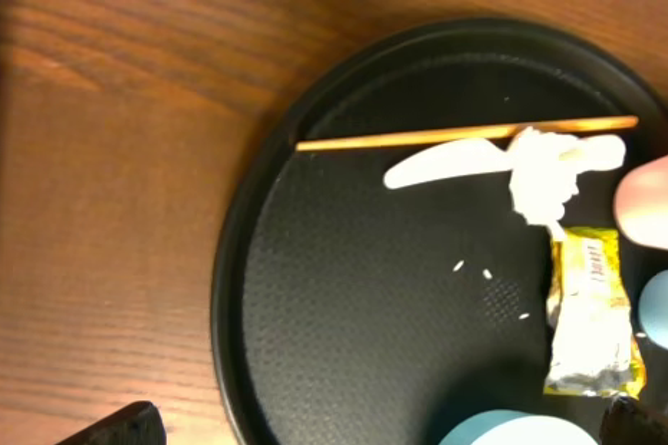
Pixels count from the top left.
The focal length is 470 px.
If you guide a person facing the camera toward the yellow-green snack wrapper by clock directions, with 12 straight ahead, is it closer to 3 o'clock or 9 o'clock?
9 o'clock
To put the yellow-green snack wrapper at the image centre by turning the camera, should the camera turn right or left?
right
